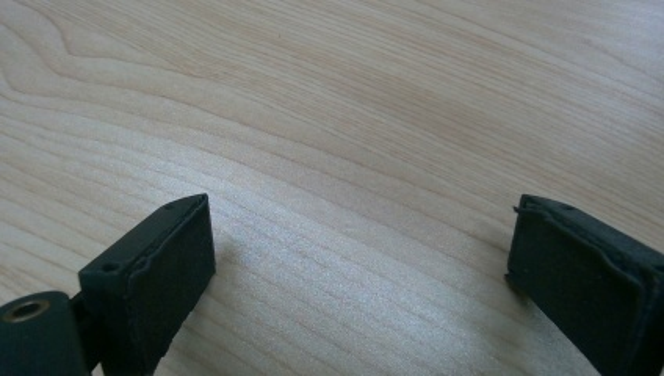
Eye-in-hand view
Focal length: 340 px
I'd like the distance from the camera to the surface at <162, 315>. [centimeters] Reply in plain English. The depth at the surface at <162, 315> is 6.4cm.
At what distance from the camera does the surface at <357, 66> appear, in centimeters? Reply in plain English. Looking through the camera, the surface at <357, 66> is about 13.8cm away.
How much distance separates the camera from the surface at <252, 132>, in centimeters? Reply in plain English. By my estimate, the surface at <252, 132> is 12.5cm from the camera.
